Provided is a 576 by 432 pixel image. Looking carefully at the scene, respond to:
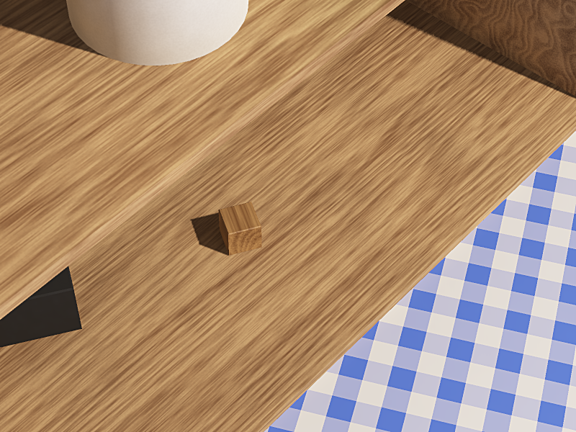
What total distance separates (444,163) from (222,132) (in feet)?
0.966

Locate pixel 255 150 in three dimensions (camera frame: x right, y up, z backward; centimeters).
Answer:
(-1.8, 3.6, -70.6)

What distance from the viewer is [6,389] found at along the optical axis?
0.608 m

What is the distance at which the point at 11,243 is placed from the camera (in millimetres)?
396

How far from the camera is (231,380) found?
611 millimetres

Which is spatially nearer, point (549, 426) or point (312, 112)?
point (549, 426)

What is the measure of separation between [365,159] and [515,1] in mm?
125

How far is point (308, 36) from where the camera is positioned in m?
0.456

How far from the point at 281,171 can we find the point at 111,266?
4.27 inches

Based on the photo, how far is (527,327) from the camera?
63.8cm

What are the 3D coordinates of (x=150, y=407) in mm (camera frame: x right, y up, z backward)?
(-64, -90, -602)

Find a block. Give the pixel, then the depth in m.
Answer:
(240,228), 0.648 m

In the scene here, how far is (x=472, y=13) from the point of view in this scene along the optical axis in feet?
2.468

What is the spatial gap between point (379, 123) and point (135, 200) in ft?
1.087

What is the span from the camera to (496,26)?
2.444 ft

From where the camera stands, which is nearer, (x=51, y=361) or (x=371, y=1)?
(x=371, y=1)

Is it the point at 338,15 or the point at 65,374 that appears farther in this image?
the point at 65,374

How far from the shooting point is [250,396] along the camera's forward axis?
0.606 metres
